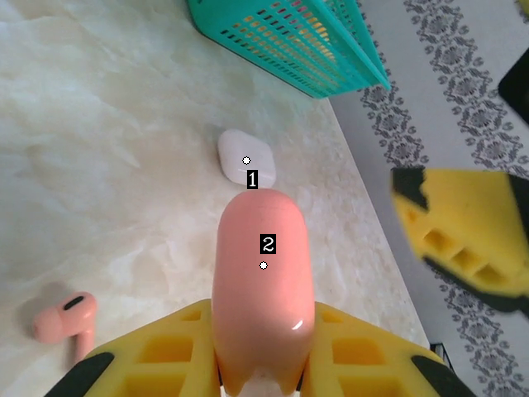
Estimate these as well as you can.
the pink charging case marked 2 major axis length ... 37 mm
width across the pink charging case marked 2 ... 20 mm
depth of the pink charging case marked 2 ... 61 mm
